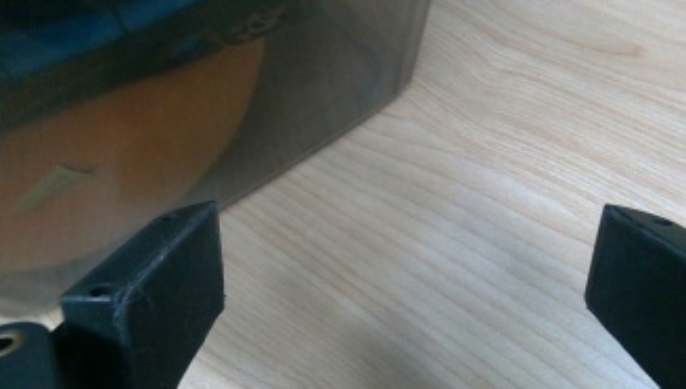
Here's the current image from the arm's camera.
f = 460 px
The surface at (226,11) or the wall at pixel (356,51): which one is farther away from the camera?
The wall at pixel (356,51).
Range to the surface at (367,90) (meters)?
0.182 meters.
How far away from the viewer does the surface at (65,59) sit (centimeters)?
9.8 centimeters.
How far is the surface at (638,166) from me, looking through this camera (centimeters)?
17.4 centimeters.
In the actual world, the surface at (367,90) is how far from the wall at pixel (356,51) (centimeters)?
2.4 centimeters.
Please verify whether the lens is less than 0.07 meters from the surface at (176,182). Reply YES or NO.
NO.
